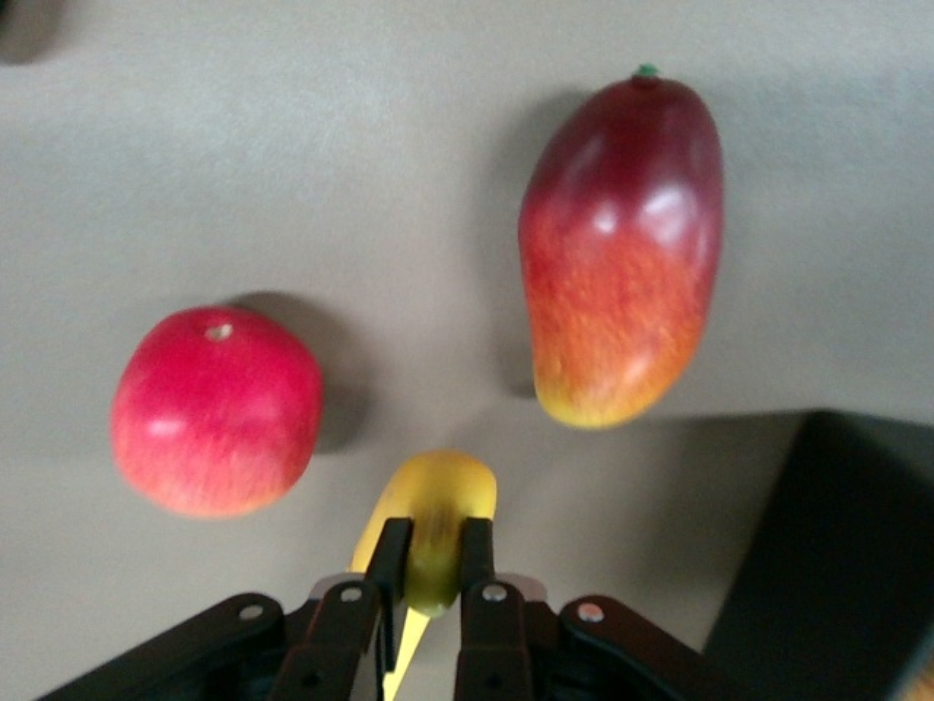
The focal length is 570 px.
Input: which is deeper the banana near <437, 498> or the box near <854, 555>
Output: That would be the box.
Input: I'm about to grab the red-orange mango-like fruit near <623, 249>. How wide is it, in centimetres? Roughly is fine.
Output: Best guess: 6 cm.
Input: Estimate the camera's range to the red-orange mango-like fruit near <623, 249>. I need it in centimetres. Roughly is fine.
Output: 17 cm from the camera.
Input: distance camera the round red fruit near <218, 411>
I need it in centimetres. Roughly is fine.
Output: 19 cm, roughly.
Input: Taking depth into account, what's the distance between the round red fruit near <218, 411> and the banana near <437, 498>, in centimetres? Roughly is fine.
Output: 8 cm
